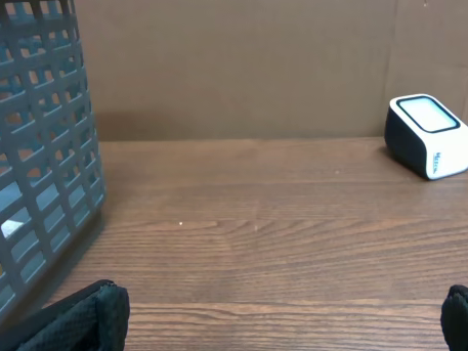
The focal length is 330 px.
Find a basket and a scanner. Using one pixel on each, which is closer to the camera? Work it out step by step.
Basket: pixel (14, 150), depth ≈ 23.8 cm
Scanner: pixel (431, 135), depth ≈ 46.2 cm
Depths: 23.8 < 46.2
Answer: basket
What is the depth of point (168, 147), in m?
0.598
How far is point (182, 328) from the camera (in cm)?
27.8
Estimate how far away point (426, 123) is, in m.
0.479
